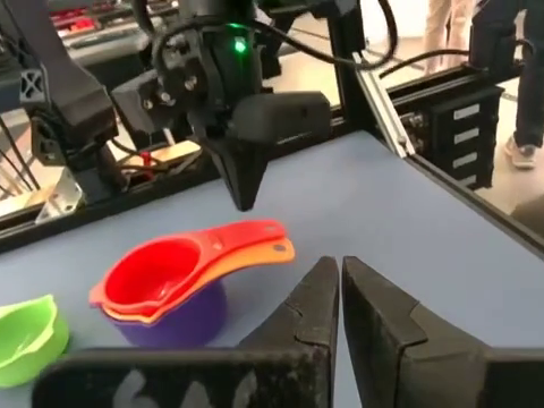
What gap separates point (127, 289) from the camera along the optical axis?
0.29 metres

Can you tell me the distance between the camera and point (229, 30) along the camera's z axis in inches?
10.64

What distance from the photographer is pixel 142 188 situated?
0.49 m

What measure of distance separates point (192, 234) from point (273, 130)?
11.7cm

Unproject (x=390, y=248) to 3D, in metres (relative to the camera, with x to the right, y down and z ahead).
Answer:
(0.104, 0.039, 0.312)

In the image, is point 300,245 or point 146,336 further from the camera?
point 300,245

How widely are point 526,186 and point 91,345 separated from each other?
1.74 metres

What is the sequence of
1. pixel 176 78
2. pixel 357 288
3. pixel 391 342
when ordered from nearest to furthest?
pixel 391 342 < pixel 357 288 < pixel 176 78

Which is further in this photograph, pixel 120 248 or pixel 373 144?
pixel 373 144

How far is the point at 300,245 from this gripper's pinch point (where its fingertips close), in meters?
0.24

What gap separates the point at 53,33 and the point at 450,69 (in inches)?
21.81

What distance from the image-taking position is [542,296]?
0.23 meters

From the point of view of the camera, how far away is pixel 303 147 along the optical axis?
0.51 m

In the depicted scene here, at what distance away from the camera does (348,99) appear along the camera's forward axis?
0.50 m

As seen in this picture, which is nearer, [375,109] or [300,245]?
[300,245]

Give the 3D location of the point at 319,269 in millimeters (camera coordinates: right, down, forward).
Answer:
(12, 17, 94)

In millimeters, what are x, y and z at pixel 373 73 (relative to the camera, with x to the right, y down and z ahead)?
(130, -167, 459)

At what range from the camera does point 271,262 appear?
26.5cm

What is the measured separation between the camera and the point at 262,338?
0.06 metres

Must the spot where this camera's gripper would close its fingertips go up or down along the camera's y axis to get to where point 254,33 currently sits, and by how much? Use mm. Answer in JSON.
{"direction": "up", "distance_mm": 149}

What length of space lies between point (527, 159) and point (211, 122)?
1782 mm

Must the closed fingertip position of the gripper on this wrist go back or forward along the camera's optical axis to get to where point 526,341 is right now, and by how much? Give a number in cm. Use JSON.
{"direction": "forward", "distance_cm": 10.7}

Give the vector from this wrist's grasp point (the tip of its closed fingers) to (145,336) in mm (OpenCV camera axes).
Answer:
(-107, 71, 152)

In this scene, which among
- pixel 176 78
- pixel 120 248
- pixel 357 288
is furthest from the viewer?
pixel 120 248

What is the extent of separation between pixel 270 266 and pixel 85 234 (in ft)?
0.88

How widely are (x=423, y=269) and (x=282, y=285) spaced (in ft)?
0.38

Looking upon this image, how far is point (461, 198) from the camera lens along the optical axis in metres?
0.34
